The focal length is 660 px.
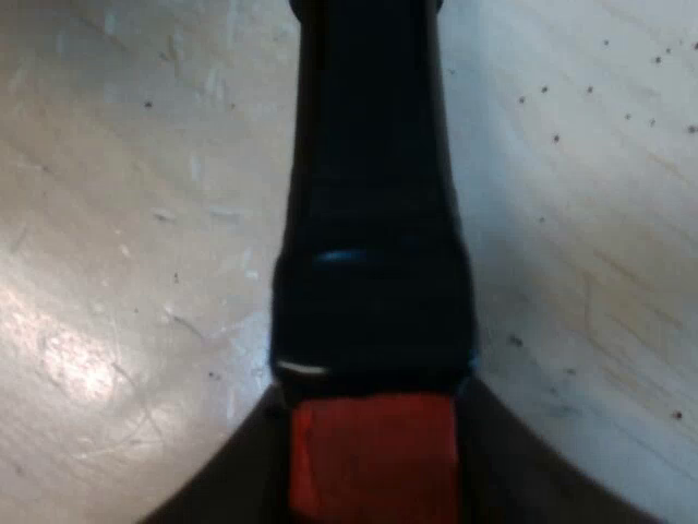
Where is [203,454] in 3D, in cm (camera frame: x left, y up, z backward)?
(3.0, -3.4, -12.8)

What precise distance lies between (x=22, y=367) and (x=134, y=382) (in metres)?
0.022

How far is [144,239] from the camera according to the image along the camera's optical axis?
13.3cm

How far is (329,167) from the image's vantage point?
94mm

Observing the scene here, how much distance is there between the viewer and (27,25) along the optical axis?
138mm

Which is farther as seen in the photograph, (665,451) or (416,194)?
(665,451)

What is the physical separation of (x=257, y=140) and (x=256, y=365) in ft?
0.149

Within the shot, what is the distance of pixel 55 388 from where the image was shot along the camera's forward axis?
5.09 inches

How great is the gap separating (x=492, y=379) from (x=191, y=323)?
2.36 inches

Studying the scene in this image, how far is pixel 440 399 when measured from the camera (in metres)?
0.087

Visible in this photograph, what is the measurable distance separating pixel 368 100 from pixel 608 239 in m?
0.064

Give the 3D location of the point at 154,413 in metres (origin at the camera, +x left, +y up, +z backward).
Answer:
(0.039, -0.027, -0.129)

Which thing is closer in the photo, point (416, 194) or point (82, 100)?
point (416, 194)

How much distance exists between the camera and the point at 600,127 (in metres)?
0.137

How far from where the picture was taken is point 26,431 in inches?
5.05

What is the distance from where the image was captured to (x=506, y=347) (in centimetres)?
13.1

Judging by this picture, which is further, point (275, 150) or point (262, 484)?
point (275, 150)

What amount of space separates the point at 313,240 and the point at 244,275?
4.6 centimetres

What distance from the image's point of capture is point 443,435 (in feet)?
0.284

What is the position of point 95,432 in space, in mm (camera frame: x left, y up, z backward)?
(50, -30, -128)

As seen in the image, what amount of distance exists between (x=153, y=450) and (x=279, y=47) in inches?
3.31
